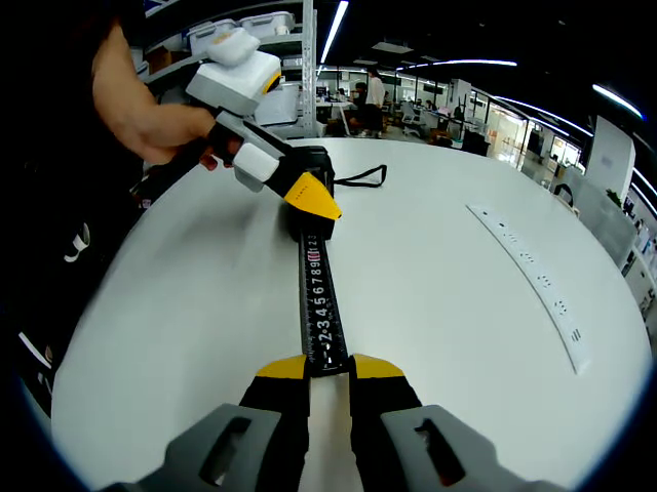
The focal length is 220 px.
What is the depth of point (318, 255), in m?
0.185
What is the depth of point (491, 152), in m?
3.896
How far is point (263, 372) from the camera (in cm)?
8.1
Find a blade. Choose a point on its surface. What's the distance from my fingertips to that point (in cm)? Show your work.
Where the fingertips would meet: at (338, 352), depth ≈ 12.5 cm
Blade: at (316, 297), depth ≈ 15.1 cm
Forward = object depth - fingertip depth = 15.1 - 12.5 = 2.6 cm
Right of the fingertips ≈ -1.5 cm
Down from the fingertips ≈ -3.0 cm
Distance = √(forward² + right² + down²) = √(2.6² + (-1.5)² + (-3.0)²) = 4.2 cm
